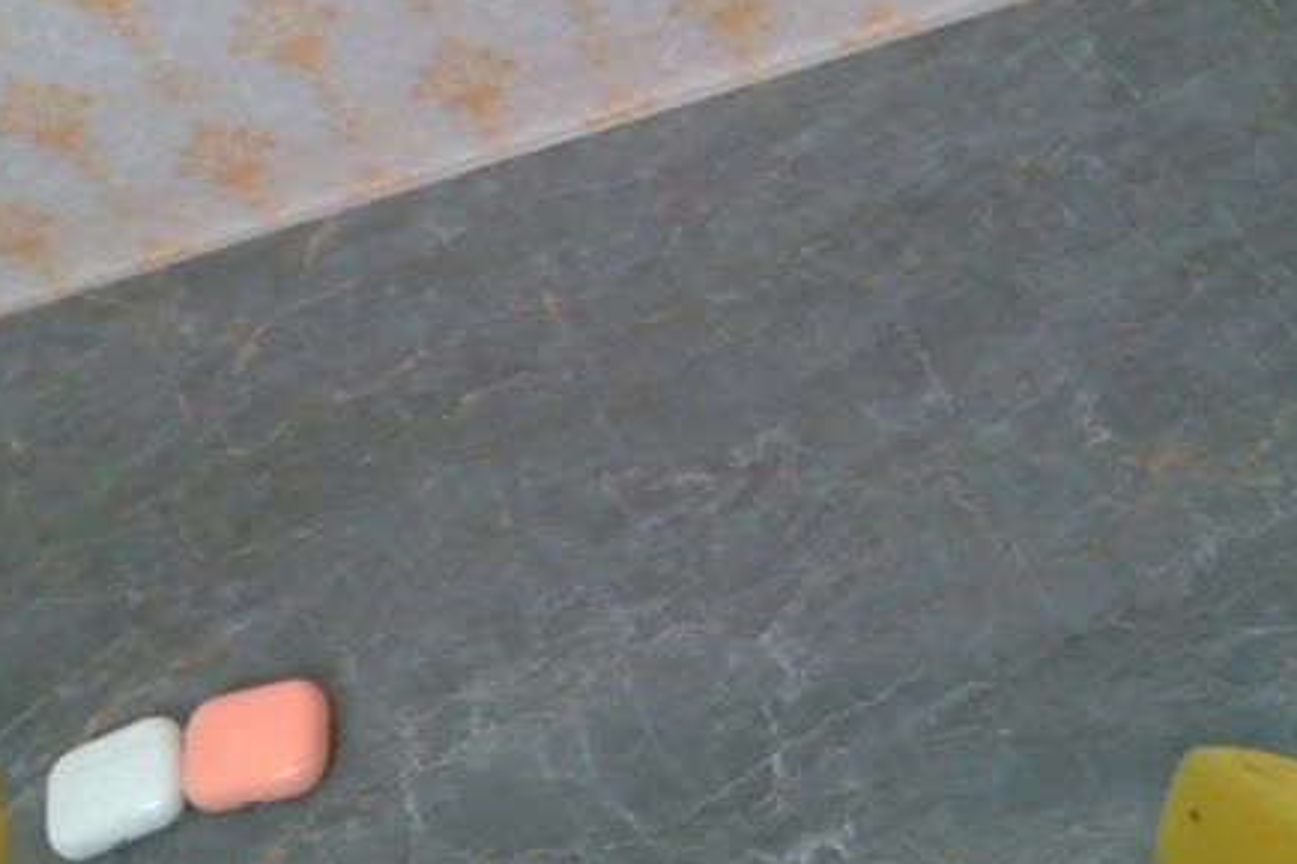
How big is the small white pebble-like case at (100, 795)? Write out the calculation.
Actual size ≈ 5.8 cm
Edges: (46, 819), (178, 763)
Apparent size = √((178 - 46)² + (819 - 763)²) = 143 px
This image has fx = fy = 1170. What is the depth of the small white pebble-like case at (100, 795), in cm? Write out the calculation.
Distance from the camera = focal length · actual size / apparent size = 1170 · 5.8 / 143 = 47.5 cm
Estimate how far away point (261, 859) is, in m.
0.439
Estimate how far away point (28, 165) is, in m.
0.638
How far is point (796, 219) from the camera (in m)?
0.537
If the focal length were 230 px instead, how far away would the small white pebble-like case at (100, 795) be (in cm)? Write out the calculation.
Distance from the camera = focal length · actual size / apparent size = 230 · 5.8 / 143 = 9.3 cm
